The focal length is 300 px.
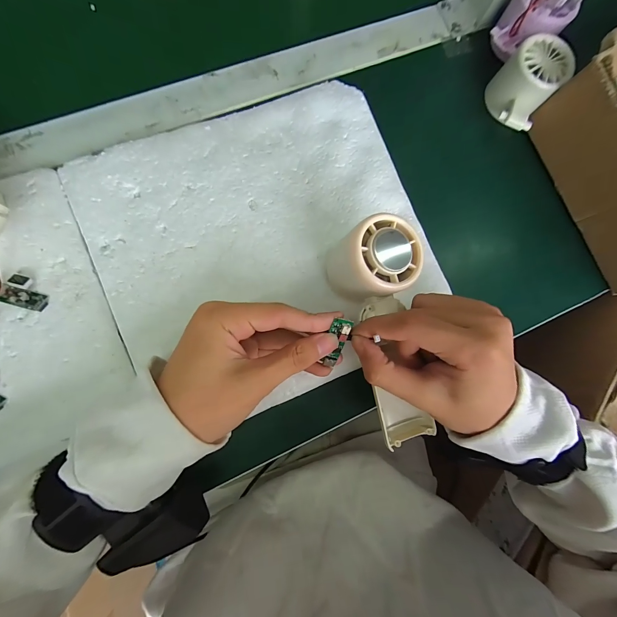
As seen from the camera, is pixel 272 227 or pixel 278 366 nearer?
pixel 278 366

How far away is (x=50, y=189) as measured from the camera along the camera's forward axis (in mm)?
243

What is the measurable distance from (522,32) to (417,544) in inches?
19.15

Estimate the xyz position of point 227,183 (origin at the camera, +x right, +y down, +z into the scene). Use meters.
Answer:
(-0.069, -0.108, 0.260)

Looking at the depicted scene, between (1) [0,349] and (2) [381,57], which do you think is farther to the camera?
(2) [381,57]

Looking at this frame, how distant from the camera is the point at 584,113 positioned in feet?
0.823

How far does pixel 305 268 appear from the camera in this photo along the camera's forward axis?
257mm

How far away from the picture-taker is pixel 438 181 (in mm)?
397

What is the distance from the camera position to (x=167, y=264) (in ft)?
0.808

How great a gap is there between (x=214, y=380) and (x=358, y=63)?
325 millimetres

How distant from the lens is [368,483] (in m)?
0.304

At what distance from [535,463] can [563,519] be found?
0.069m

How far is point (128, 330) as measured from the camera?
0.783 ft

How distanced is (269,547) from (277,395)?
12.3 centimetres

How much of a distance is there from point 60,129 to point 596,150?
0.460m

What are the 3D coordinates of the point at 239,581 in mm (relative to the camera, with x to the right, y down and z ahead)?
(-49, 193, 211)

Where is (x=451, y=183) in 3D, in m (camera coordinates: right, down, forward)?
(0.182, -0.159, 0.383)

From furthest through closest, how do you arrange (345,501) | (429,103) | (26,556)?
1. (429,103)
2. (345,501)
3. (26,556)

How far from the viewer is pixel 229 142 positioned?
0.867ft

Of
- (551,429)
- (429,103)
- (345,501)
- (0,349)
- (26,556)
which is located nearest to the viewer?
(26,556)

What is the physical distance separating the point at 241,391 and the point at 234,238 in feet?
0.441

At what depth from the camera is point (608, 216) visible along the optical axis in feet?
0.881

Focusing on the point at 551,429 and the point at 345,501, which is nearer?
the point at 551,429
